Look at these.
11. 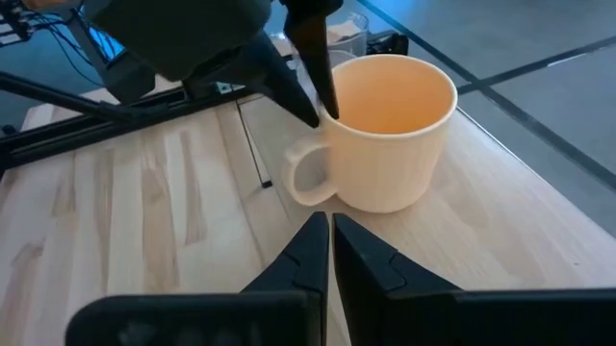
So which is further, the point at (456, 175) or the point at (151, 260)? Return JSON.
{"value": "point at (151, 260)"}

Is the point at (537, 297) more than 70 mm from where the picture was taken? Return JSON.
{"value": false}

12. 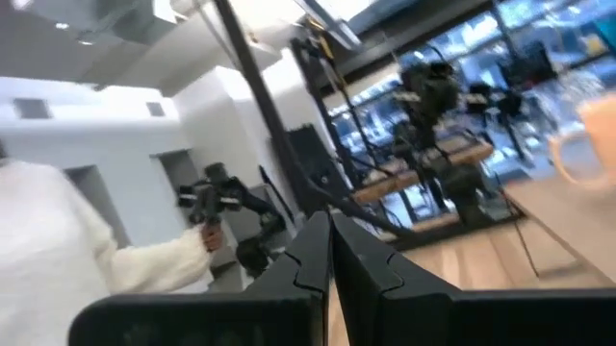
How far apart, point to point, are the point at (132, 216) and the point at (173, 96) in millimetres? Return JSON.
{"value_mm": 1879}

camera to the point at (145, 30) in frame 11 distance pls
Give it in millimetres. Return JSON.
{"value_mm": 96}

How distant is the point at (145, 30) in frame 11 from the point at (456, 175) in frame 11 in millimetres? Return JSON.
{"value_mm": 241}

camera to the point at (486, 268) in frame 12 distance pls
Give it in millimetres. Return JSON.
{"value_mm": 545}

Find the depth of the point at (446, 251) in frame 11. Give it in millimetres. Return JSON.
{"value_mm": 216}

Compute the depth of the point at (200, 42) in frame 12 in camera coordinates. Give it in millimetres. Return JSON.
{"value_mm": 3670}

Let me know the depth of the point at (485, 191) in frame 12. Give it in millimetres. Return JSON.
{"value_mm": 708}

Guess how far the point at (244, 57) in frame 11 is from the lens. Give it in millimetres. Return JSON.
{"value_mm": 160}

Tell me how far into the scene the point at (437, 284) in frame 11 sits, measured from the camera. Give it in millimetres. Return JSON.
{"value_mm": 63}

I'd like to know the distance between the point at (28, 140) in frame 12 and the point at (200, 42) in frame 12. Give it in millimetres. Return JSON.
{"value_mm": 1987}

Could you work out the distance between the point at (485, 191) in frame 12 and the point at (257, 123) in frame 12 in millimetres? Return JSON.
{"value_mm": 3797}

